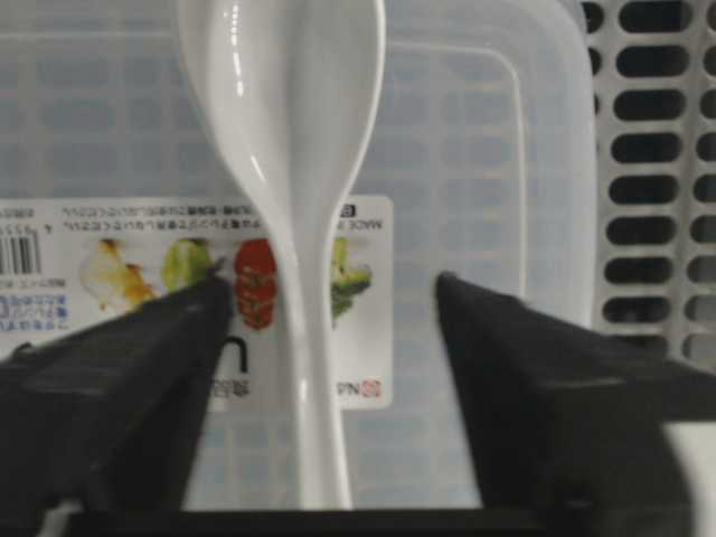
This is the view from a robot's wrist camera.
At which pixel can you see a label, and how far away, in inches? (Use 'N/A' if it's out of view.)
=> 359,292, 7 inches
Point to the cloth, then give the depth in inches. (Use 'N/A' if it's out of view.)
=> N/A
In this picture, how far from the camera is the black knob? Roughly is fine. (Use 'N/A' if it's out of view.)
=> N/A
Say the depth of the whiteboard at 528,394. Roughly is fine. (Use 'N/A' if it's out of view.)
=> N/A
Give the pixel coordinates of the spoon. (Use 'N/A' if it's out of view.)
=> 294,201
